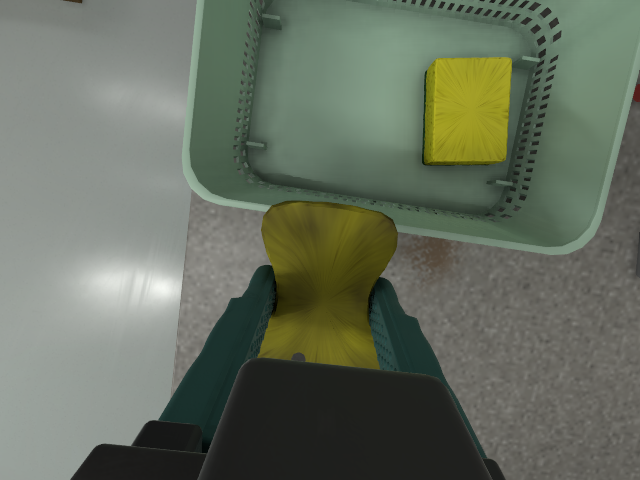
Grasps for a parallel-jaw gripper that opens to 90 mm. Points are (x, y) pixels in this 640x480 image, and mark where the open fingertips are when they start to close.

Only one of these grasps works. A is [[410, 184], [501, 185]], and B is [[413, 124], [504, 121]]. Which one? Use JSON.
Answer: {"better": "B", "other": "misses"}

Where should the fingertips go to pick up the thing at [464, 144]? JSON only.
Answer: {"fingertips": [[413, 126], [497, 164]]}

